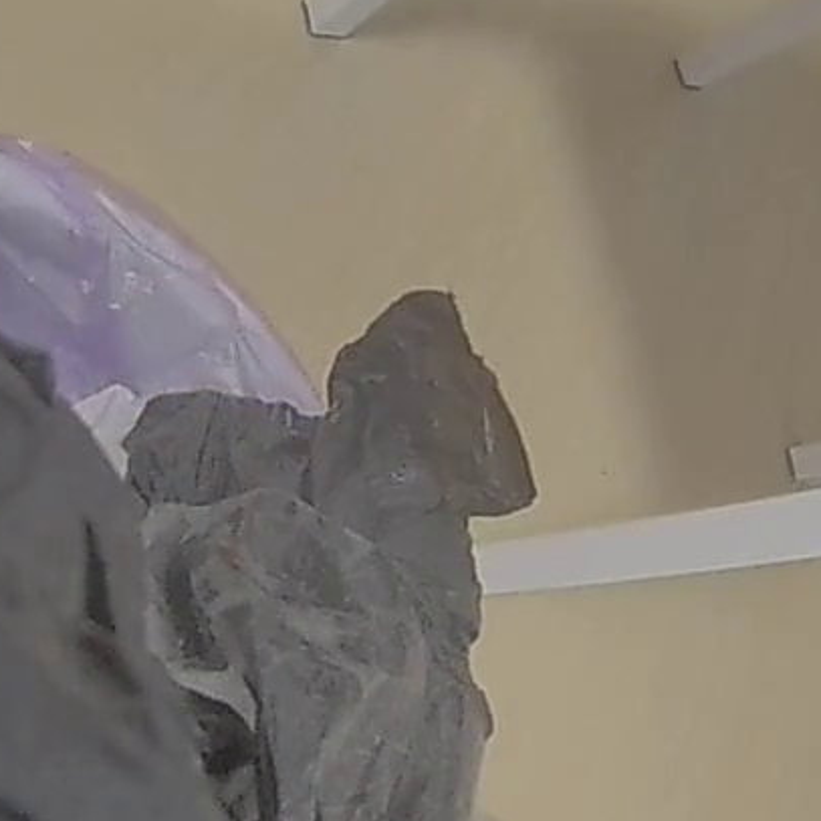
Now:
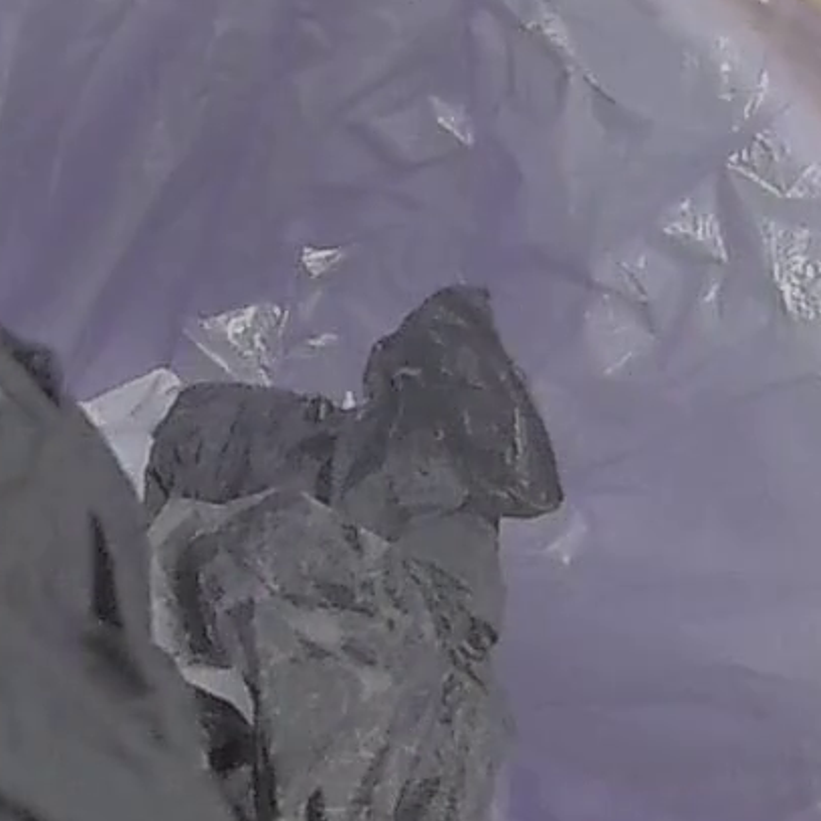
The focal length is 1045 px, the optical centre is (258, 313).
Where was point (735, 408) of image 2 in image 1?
hidden
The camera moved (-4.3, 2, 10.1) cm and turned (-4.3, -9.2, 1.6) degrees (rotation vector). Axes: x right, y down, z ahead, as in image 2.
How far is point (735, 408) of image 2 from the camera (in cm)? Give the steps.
In image 1: hidden, so can't triangulate
Estimated depth ≈ 16.3 cm
